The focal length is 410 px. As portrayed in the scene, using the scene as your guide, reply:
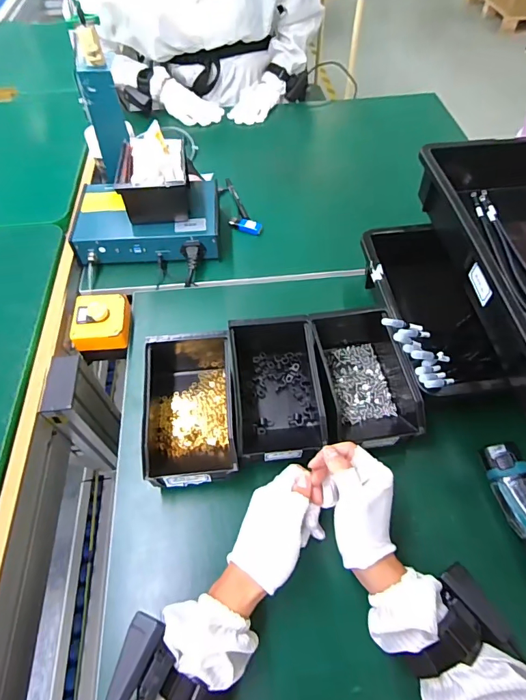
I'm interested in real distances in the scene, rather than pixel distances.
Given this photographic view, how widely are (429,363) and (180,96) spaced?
2.817 ft

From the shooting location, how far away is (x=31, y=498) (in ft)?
1.568

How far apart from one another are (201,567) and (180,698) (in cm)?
13.3

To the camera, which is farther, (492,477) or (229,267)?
(229,267)

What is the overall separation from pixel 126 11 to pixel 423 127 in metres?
0.704

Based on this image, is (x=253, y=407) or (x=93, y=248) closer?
(x=253, y=407)

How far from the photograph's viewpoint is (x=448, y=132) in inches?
37.32

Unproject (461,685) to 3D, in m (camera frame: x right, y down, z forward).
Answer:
(0.160, 0.270, 0.333)

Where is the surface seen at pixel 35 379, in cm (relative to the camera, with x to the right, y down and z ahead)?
(-29.2, 3.8, 53.2)

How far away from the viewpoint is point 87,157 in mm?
797

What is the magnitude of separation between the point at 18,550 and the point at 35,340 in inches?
10.35

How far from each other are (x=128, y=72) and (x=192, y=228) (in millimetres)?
580

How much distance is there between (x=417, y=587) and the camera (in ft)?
1.232

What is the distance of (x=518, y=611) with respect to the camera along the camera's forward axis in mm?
432

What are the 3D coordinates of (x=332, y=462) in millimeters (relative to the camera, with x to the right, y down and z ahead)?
(68, 110, 407)

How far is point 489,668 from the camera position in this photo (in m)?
0.346

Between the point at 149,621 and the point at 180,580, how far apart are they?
97 mm

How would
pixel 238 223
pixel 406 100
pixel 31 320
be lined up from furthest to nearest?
pixel 406 100
pixel 238 223
pixel 31 320

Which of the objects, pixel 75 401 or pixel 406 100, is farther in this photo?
pixel 406 100

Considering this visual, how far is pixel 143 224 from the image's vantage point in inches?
26.15

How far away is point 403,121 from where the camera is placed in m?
1.017

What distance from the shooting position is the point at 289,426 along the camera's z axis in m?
0.528

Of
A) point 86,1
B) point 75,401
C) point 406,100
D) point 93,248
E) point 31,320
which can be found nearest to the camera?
point 75,401
